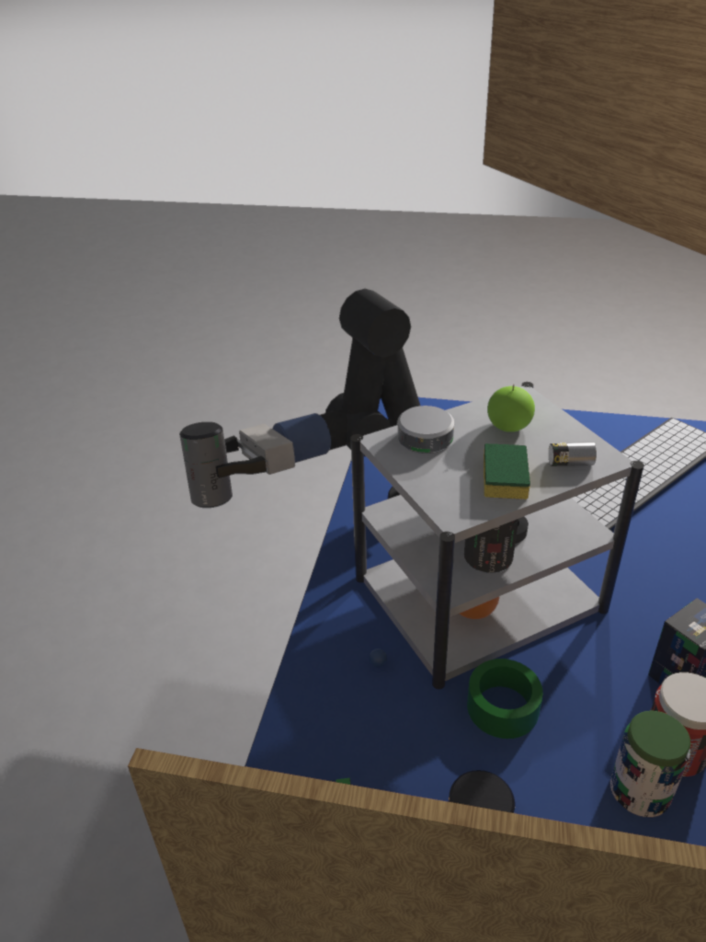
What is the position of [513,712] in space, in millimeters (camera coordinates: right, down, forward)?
(225, 339, 1095)

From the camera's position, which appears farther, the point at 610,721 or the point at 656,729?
the point at 610,721

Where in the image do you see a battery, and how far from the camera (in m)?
(572, 453), 1.105 m

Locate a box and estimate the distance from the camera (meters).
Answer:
(681,644), 1.114 meters

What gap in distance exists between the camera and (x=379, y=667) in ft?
4.017

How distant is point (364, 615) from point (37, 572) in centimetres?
174.5

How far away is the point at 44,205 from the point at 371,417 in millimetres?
5395

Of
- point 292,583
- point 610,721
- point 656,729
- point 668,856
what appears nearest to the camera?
point 668,856

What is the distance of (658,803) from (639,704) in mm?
184

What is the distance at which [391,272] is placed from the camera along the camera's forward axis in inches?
181.68

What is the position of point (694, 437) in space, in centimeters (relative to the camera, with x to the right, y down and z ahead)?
(72.9, -7.2, 166.7)

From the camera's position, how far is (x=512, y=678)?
3.838ft

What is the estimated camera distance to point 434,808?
0.696 meters

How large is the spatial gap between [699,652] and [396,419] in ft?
1.951

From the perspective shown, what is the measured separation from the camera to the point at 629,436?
1.706 meters

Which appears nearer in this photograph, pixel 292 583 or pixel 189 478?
pixel 189 478

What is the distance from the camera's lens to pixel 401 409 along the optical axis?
4.380 ft

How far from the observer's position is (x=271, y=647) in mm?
2376

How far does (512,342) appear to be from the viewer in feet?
12.735
